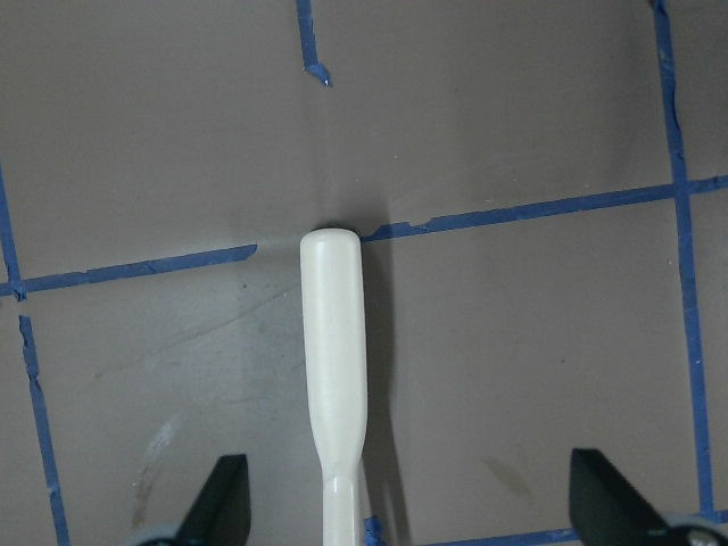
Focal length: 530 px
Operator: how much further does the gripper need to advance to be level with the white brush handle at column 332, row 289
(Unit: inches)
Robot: 6.9 in
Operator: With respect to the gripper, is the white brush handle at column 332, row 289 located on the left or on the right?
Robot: left
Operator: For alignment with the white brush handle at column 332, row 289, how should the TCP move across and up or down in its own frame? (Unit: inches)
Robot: left 1.3 in; up 1.1 in
